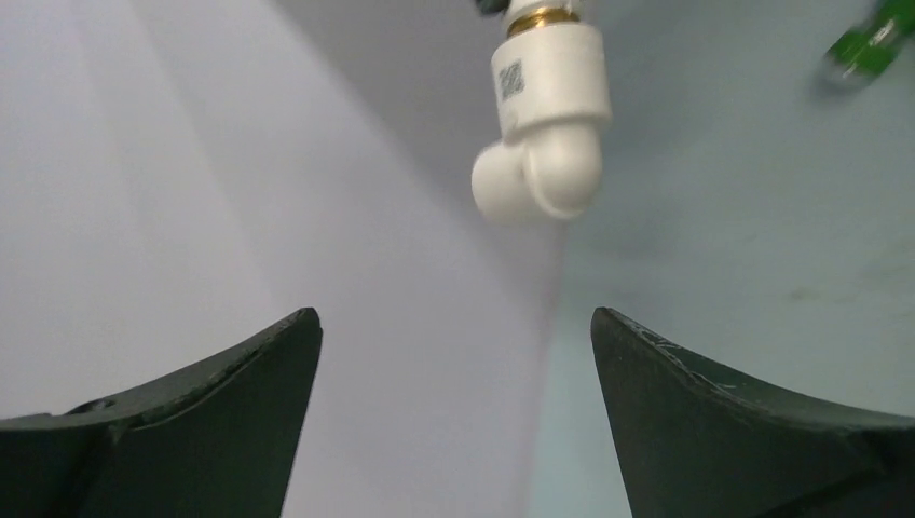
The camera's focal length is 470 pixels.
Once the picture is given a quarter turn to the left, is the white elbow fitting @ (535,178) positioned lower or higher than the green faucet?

Lower.

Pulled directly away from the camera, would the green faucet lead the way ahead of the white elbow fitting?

Yes.

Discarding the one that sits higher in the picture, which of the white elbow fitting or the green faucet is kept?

The white elbow fitting.

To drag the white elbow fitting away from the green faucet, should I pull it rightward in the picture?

No.

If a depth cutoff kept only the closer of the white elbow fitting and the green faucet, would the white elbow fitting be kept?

Yes.

